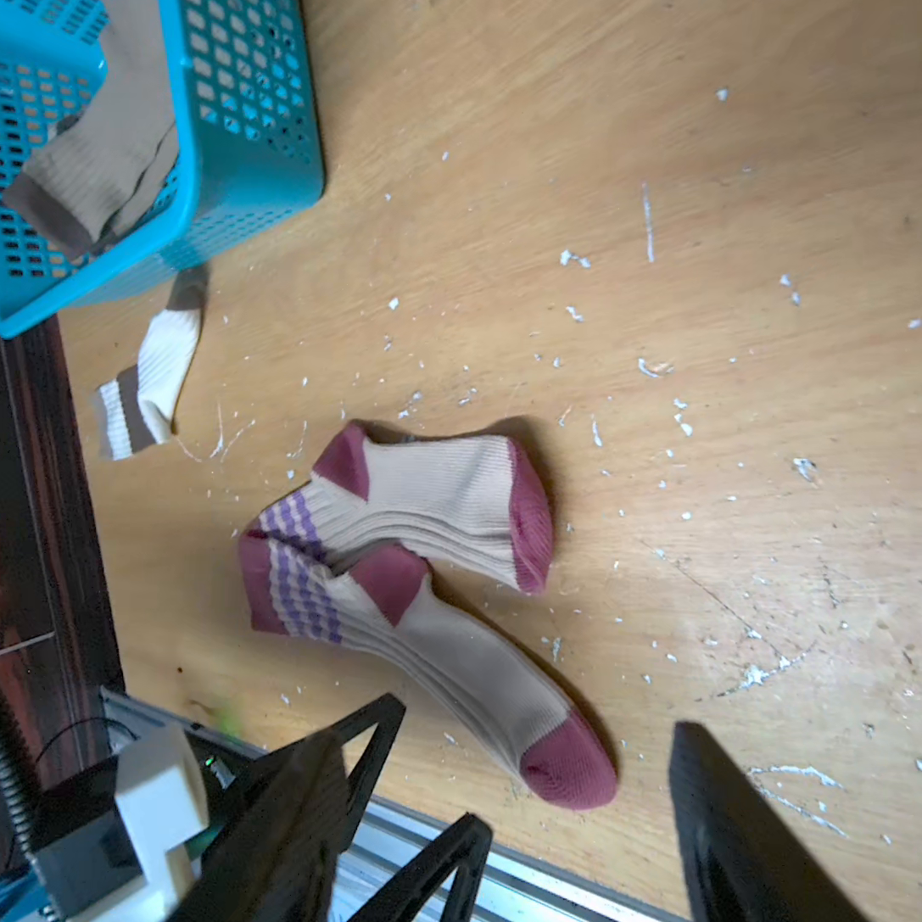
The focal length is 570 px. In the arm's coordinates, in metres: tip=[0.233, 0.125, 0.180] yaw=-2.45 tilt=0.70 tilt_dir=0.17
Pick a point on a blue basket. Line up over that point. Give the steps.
Blue basket: at (251, 105)
Going straight down, the gripper lands at: (745, 519)
Offset right in the picture ≈ -0.241 m
Offset up in the picture ≈ 0.183 m
Picture right, in the arm's axes = (cos(yaw), sin(yaw)) = (cos(-2.45), sin(-2.45)) = (-0.770, -0.638)
Picture up, in the arm's axes = (-sin(yaw), cos(yaw)) = (0.638, -0.770)
Move = offset right × picture right + offset up × picture up = -0.241 × (-0.770, -0.638) + 0.183 × (0.638, -0.770) = (0.302, 0.013) m
Goal = tip + move = (0.233, 0.125) + (0.302, 0.013) = (0.535, 0.138) m
Distance to move = √(0.302² + 0.013²) = 0.302 m
Lined up before the move (within 0.02 m)? 0.302 ≥ 0.02, so no
